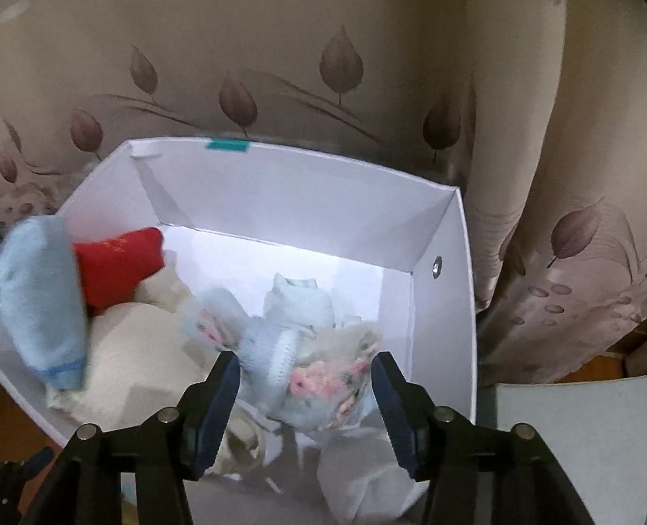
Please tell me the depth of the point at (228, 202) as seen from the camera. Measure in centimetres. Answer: 25.9 centimetres, roughly.
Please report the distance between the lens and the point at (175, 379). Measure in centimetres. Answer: It's 14.9 centimetres away.
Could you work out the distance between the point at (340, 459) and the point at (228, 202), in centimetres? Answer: Close to 22.8 centimetres.
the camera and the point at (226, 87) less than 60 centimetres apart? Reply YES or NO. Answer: YES.
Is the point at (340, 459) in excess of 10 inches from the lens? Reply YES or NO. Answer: NO.
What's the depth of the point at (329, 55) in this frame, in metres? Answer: Estimated at 0.274 metres.
